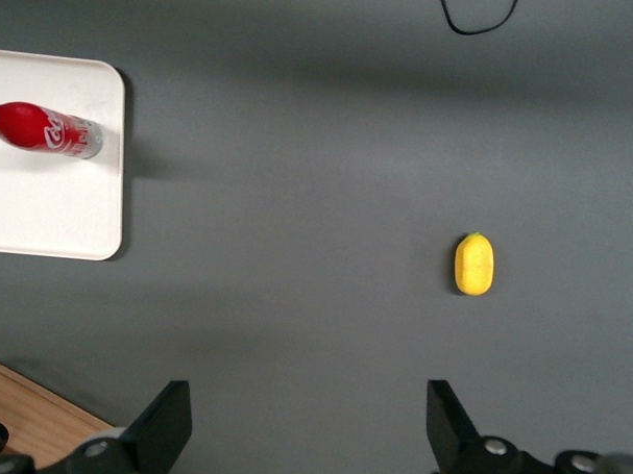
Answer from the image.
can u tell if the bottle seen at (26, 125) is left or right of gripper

It's left for the bottle seen at (26, 125).

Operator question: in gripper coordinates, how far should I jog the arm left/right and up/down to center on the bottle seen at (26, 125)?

You'd move 30.9 centimeters to the left and 14.9 centimeters up.

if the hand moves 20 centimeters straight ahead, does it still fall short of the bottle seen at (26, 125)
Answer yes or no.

yes

